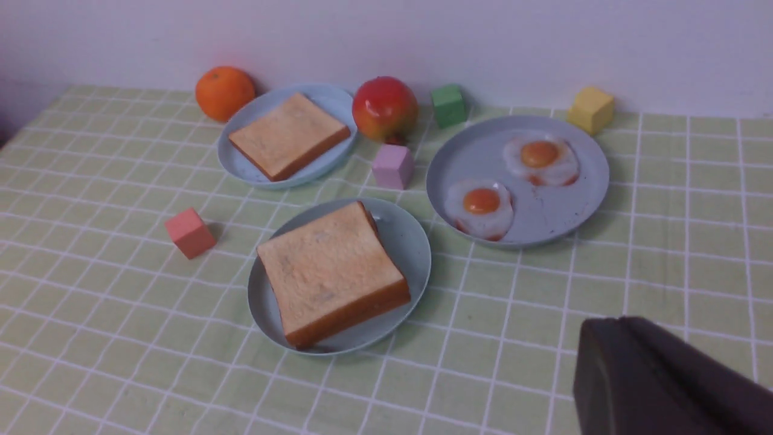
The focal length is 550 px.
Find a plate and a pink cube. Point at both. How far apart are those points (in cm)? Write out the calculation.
Plate: pixel (554, 209), depth: about 55.1 cm
Pink cube: pixel (393, 162), depth: about 60.2 cm
Difference across the image: about 17.0 cm
Depth difference = 60.2 - 55.1 = 5.1 cm
Distance = sqrt(difference across the image^2 + depth difference^2) = sqrt(17.0^2 + 5.1^2) = 17.7 cm
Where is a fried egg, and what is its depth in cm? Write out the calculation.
Position in the image: (479, 200)
Edge pixels: (446, 198), (513, 215)
Apparent size = sqrt((513 - 446)^2 + (215 - 198)^2) = 69 px
Actual size: about 7.4 cm
Distance = focal length * actual size / apparent size = 550 * 7.4 / 69 = 59.0 cm
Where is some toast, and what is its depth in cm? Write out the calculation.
Position in the image: (336, 280)
Edge pixels: (277, 299), (385, 250)
Apparent size = sqrt((385 - 277)^2 + (299 - 250)^2) = 119 px
Actual size: about 11.0 cm
Distance = focal length * actual size / apparent size = 550 * 11.0 / 119 = 50.8 cm
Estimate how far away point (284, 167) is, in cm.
65.9
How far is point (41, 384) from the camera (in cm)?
56.2
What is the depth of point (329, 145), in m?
0.68
